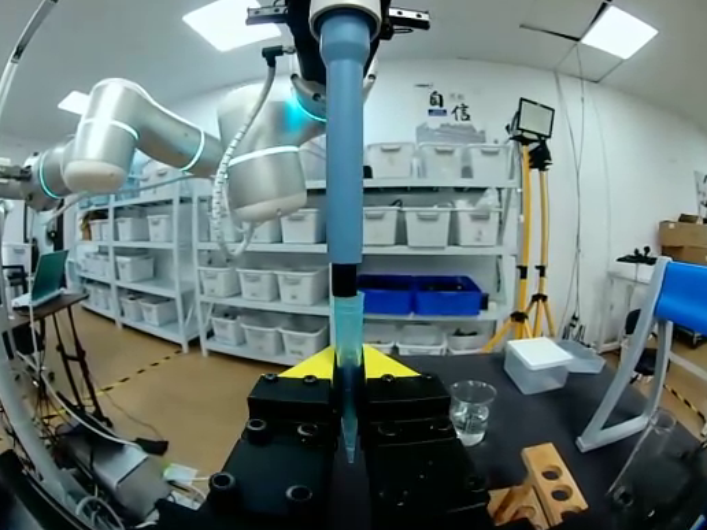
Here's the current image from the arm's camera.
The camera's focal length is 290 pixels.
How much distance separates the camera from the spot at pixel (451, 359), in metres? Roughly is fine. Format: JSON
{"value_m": 0.6}

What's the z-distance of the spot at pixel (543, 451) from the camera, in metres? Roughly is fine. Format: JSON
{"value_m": 0.2}

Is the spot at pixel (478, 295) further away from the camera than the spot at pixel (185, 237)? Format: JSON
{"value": false}

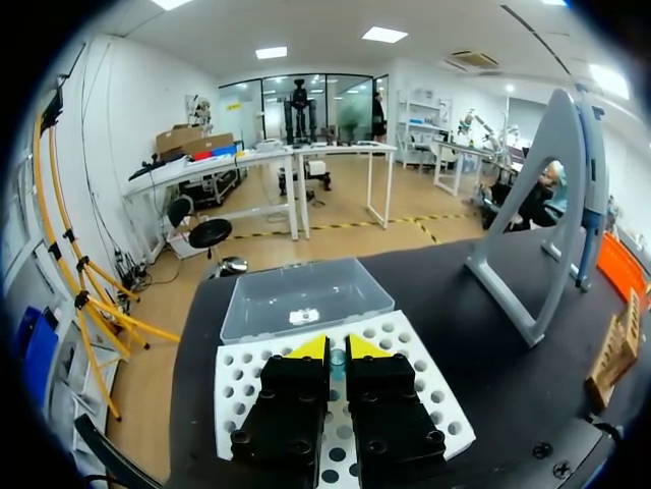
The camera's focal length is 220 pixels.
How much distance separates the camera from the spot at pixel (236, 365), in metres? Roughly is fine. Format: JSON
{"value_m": 0.1}

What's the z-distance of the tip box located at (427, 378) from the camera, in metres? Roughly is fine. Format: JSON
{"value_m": 0.1}

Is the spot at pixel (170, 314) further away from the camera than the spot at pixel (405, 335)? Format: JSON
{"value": true}

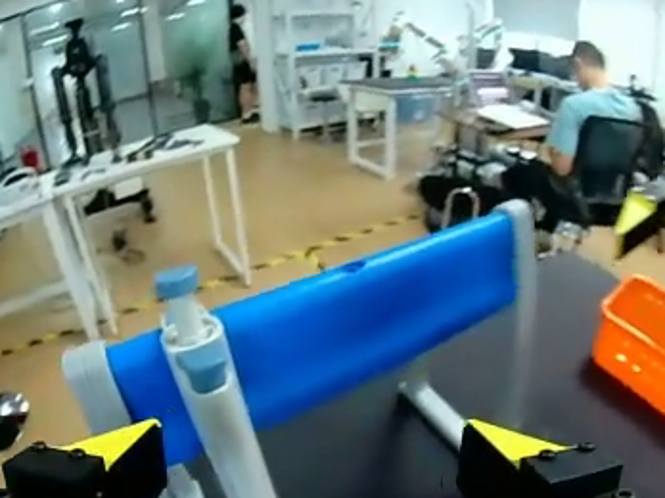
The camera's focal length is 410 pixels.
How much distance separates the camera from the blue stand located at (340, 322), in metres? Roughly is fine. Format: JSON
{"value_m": 0.2}

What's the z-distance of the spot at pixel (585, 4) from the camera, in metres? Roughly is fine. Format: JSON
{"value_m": 3.8}

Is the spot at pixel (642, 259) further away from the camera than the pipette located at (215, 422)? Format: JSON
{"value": true}

